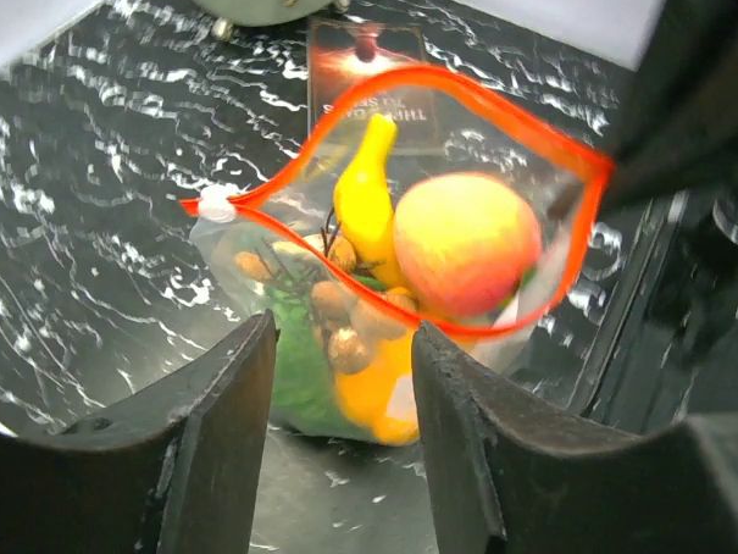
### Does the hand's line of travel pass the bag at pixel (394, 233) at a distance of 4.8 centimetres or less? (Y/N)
N

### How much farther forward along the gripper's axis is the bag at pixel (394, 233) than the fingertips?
10.4 centimetres

